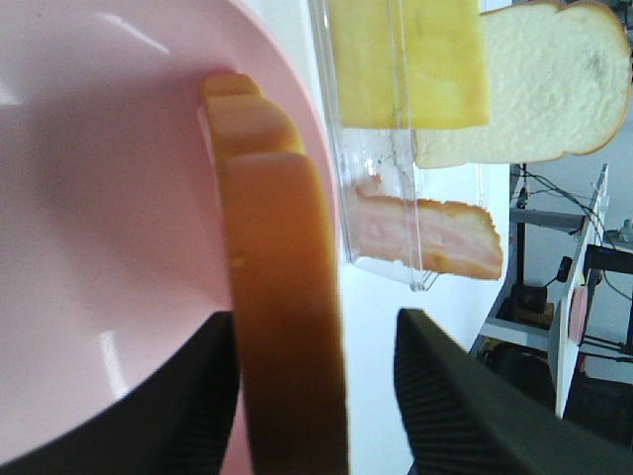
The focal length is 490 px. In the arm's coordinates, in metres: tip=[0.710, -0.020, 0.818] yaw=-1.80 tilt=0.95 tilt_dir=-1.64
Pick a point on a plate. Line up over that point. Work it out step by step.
Plate: pixel (113, 274)
Where the gripper would land: (107, 270)
Error right in the picture ≈ 0.002 m
Error up in the picture ≈ -0.001 m
Picture right, in the arm's axes = (cos(yaw), sin(yaw)) = (cos(-1.80), sin(-1.80)) = (-0.227, -0.974)
Picture up, in the arm's axes = (-sin(yaw), cos(yaw)) = (0.974, -0.227)
Move = error right × picture right + error up × picture up = 0.002 × (-0.227, -0.974) + (-0.001) × (0.974, -0.227) = (-0.001, -0.002) m
New position = tip + move = (0.710, -0.020) + (-0.001, -0.002) = (0.709, -0.022) m
Length of the move = √((-0.001)² + (-0.002)²) = 0.002 m
Lined up before moving (within 0.02 m)? 0.002 < 0.02, so yes
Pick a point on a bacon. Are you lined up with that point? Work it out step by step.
Bacon: pixel (460, 239)
Where the gripper would land: (107, 270)
Error right in the picture ≈ 0.153 m
Error up in the picture ≈ -0.010 m (as if seen from straight overhead; perspective puts the point's pixel above the landing spot)
Picture right, in the arm's axes = (cos(yaw), sin(yaw)) = (cos(-1.80), sin(-1.80)) = (-0.227, -0.974)
Picture up, in the arm's axes = (-sin(yaw), cos(yaw)) = (0.974, -0.227)
Move = error right × picture right + error up × picture up = 0.153 × (-0.227, -0.974) + (-0.010) × (0.974, -0.227) = (-0.044, -0.147) m
New position = tip + move = (0.710, -0.020) + (-0.044, -0.147) = (0.666, -0.167) m
Length of the move = √((-0.044)² + (-0.147)²) = 0.153 m
Lined up (within 0.02 m)? 0.153 ≥ 0.02, so no
